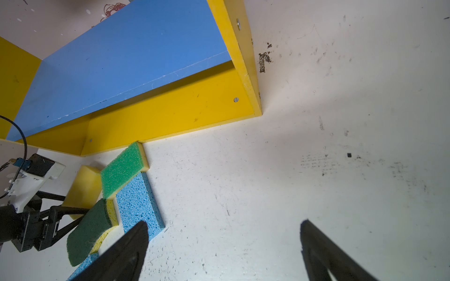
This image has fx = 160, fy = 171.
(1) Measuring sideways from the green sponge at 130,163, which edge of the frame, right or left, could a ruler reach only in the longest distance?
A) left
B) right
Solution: B
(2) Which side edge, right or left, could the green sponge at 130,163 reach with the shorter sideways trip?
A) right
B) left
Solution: B
